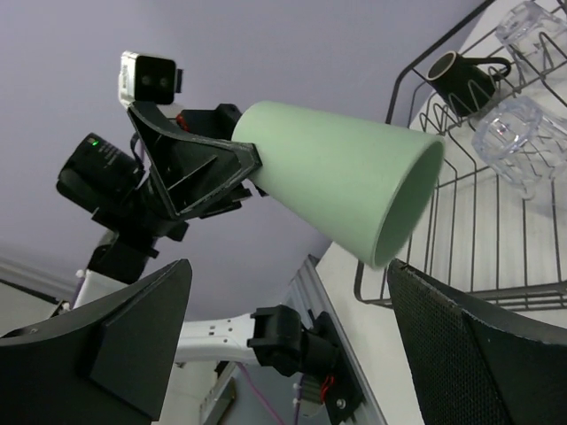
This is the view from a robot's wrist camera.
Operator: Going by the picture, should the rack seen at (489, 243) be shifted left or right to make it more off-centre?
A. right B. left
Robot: A
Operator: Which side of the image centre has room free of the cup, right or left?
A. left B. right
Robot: A
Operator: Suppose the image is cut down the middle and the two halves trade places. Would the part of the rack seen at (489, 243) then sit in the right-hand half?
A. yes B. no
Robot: B
